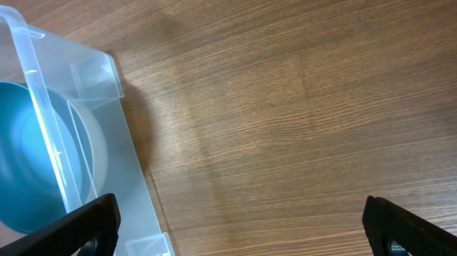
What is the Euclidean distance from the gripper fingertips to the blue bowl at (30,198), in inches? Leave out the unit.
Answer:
16.8
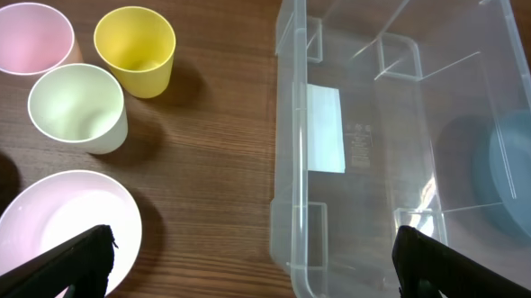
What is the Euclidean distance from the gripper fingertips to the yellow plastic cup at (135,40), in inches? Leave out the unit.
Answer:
12.2
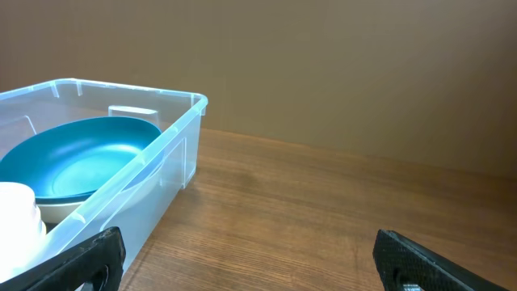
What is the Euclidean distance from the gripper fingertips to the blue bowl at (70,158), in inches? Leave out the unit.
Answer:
16.7
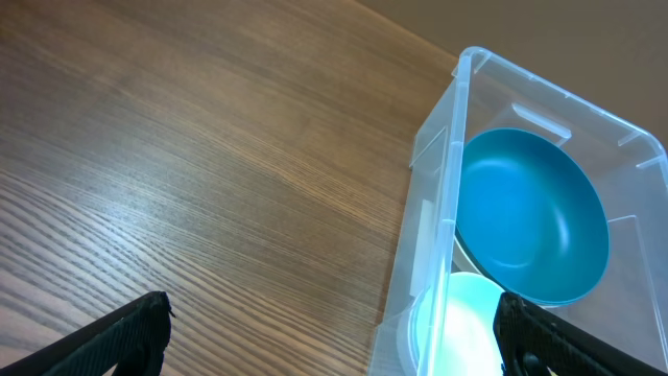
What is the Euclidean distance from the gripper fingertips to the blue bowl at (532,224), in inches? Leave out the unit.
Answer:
16.3
